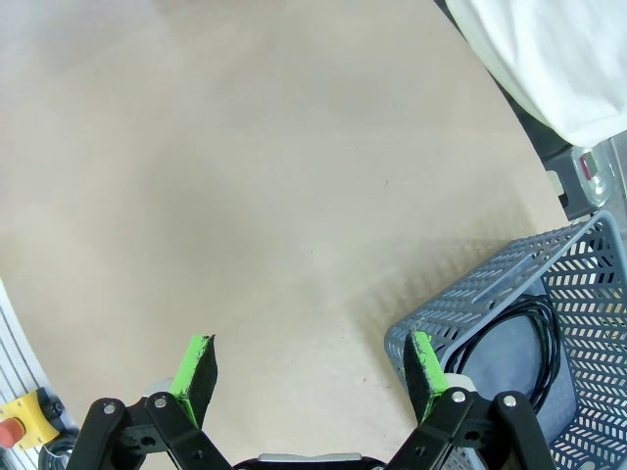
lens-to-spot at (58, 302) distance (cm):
27.2
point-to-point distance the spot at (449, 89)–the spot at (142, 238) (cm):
35.4
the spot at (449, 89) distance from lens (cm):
35.2
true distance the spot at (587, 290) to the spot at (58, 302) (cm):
52.9
